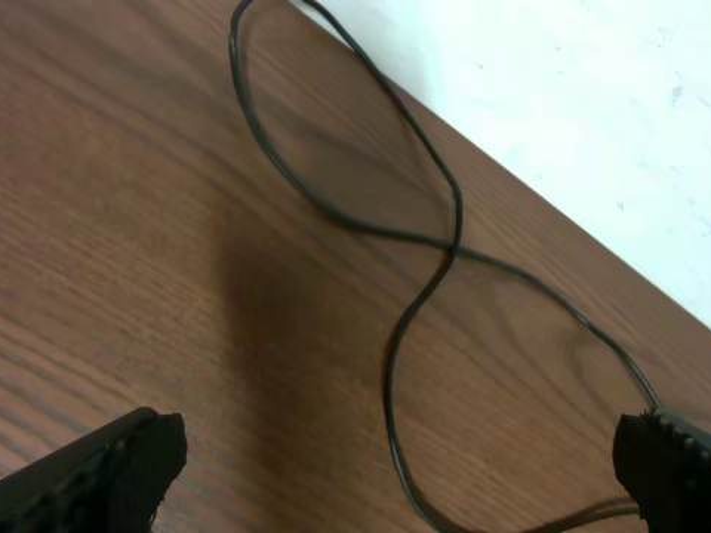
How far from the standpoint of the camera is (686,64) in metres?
0.253

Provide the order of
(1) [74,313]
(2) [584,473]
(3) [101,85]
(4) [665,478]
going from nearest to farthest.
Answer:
(4) [665,478] → (1) [74,313] → (3) [101,85] → (2) [584,473]

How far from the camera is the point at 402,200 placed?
342mm

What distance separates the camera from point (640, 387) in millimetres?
366

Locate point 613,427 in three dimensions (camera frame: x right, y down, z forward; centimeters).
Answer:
(19.6, 12.2, 34.5)

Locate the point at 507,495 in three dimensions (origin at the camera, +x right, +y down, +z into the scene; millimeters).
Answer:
(99, 149, 303)

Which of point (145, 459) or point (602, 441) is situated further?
point (602, 441)

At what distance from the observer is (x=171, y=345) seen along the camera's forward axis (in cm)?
26.7

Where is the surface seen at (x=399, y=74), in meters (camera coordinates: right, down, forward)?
(0.034, -0.146, 0.365)

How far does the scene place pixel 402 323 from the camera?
1.028 feet

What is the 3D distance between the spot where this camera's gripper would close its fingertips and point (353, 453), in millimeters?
200

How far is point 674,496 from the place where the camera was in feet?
0.258

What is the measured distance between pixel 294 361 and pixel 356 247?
84 millimetres

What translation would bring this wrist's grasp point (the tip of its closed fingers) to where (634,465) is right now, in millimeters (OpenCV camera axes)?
(49, 8, -1)

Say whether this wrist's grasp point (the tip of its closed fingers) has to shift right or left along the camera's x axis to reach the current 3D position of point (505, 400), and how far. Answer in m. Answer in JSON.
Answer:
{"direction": "right", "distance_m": 0.095}

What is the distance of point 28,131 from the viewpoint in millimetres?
276

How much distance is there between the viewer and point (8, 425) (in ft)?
0.772

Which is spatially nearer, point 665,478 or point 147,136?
point 665,478

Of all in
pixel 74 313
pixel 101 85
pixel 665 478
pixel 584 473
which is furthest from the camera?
pixel 584 473

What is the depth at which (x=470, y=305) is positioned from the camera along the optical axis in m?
0.335

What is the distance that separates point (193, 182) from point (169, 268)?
0.055 meters

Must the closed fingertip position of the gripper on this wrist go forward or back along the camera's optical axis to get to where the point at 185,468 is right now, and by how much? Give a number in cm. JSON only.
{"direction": "forward", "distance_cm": 15.7}

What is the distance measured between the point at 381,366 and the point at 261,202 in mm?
127

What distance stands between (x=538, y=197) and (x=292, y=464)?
0.277m

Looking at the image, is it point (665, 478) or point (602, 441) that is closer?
point (665, 478)

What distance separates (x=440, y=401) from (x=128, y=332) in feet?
0.611

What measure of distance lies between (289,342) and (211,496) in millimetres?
88
